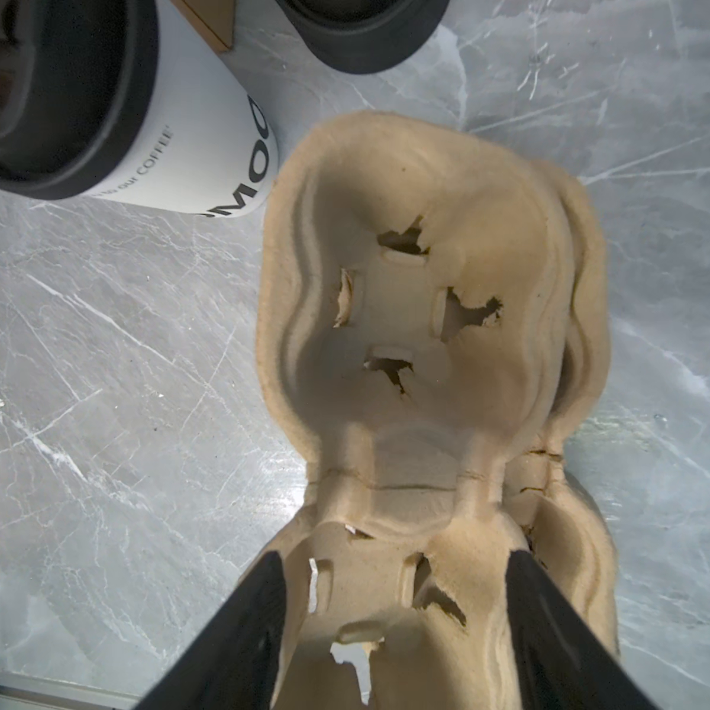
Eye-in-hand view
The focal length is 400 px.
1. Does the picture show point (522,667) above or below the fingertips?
below
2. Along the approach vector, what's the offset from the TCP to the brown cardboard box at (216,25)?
about 7.8 inches
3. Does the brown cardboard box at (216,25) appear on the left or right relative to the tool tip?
left
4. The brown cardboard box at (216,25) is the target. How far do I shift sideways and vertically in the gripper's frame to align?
left 3.9 inches; up 5.4 inches
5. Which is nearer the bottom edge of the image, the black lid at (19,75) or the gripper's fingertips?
the gripper's fingertips
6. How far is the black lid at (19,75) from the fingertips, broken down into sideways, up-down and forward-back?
left 4.0 inches; up 4.0 inches; forward 2.4 inches
